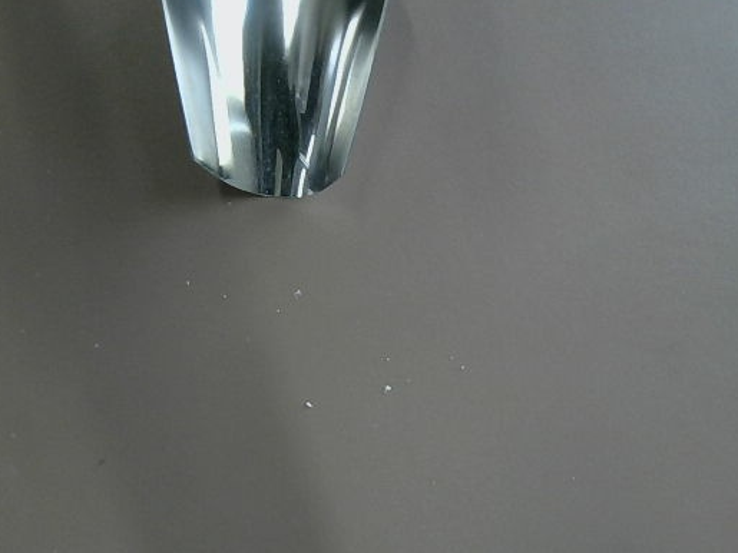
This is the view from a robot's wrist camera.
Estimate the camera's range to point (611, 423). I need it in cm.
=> Looks like 32.5 centimetres.
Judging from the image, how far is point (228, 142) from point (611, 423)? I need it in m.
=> About 0.228 metres.
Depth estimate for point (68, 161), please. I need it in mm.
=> Its depth is about 328 millimetres.
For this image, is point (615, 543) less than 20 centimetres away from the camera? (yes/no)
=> No
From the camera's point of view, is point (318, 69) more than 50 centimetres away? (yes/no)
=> No
